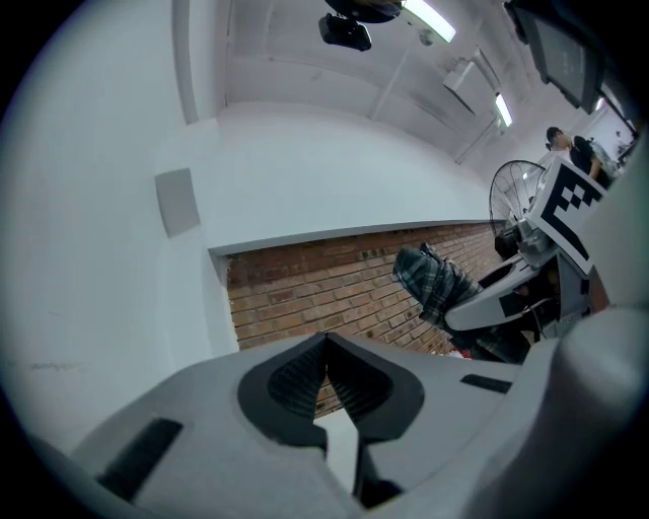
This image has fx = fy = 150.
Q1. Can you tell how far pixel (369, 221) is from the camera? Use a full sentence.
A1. The camera is separated from pixel (369, 221) by 0.777 m.

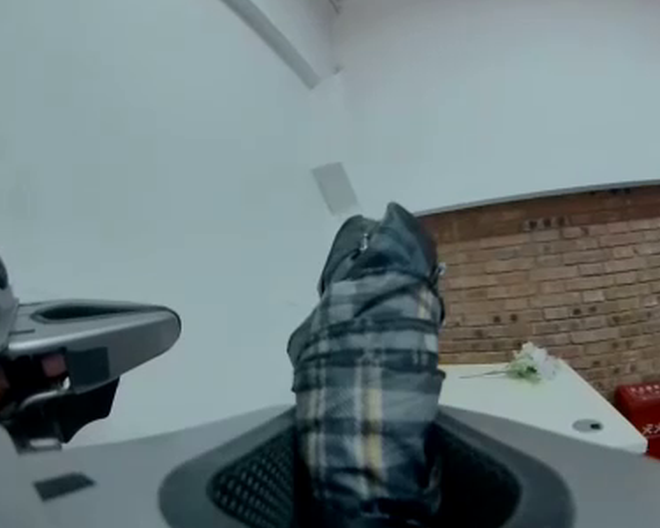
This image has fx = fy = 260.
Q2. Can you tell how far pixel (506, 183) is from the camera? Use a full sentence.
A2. The camera is separated from pixel (506, 183) by 0.942 m.

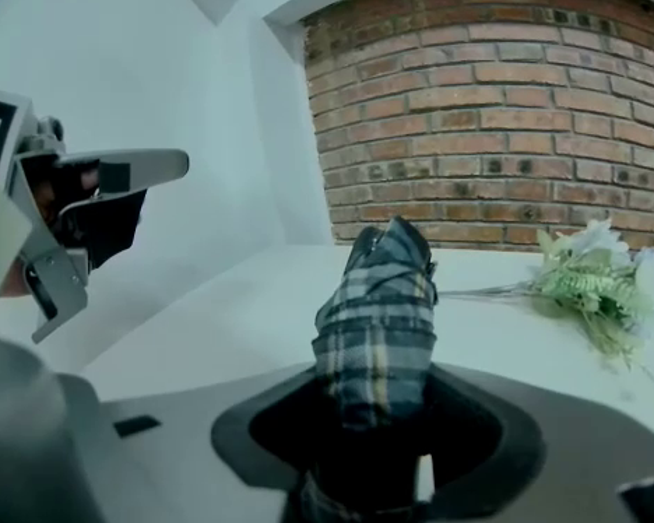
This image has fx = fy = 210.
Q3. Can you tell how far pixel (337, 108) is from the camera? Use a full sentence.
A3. The camera is separated from pixel (337, 108) by 0.548 m.

